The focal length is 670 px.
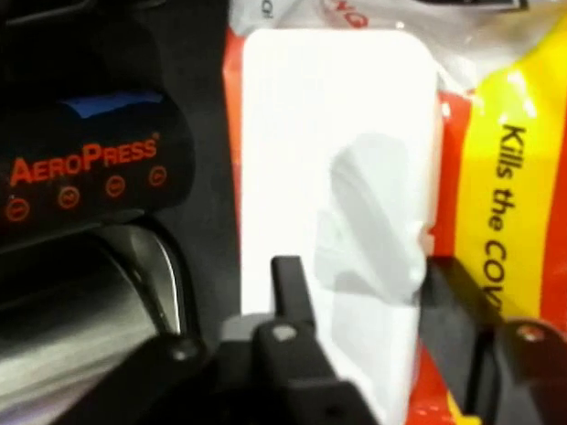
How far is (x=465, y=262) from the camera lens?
16.7 cm

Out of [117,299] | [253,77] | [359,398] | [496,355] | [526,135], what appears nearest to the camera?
[359,398]

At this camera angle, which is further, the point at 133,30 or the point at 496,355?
the point at 133,30

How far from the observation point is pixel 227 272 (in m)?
0.33

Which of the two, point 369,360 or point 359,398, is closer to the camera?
point 359,398

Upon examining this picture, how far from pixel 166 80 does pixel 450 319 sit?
0.726 feet

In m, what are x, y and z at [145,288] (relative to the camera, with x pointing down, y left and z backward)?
(0.041, 0.075, -0.358)

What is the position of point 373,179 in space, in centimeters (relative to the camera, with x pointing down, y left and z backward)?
(-0.8, -2.2, -16.9)

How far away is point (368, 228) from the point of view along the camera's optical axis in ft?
0.56

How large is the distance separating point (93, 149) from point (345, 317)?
0.16 m

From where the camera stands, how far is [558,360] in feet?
0.39

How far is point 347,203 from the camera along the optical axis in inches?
6.85

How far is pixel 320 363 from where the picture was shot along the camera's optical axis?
0.11 metres

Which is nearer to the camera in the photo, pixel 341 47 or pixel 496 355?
pixel 496 355

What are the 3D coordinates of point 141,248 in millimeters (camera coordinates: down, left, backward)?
(19, 77, -360)

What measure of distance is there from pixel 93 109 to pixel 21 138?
4.0 centimetres

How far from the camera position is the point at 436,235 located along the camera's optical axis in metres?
0.17

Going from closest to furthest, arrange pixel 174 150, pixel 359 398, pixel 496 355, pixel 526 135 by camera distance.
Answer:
pixel 359 398, pixel 496 355, pixel 526 135, pixel 174 150

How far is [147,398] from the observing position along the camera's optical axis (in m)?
0.10

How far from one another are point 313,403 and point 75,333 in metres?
0.26

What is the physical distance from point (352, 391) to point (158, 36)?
263mm

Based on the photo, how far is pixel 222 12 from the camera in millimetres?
291

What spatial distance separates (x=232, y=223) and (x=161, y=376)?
21.3cm
